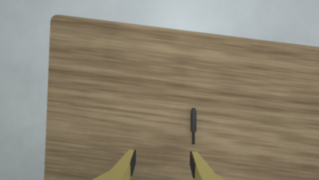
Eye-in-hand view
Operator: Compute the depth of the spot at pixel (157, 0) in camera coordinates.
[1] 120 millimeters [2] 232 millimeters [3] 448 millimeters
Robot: 2
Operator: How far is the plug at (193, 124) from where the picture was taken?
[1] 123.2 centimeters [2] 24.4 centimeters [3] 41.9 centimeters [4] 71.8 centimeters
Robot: 2
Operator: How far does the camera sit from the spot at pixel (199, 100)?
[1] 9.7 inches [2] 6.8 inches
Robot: 1
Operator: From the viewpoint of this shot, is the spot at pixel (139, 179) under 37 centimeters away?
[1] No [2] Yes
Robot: 2
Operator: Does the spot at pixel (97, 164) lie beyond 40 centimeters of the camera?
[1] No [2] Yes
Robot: 1
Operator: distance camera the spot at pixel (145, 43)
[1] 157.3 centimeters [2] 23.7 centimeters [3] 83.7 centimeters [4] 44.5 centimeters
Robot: 2
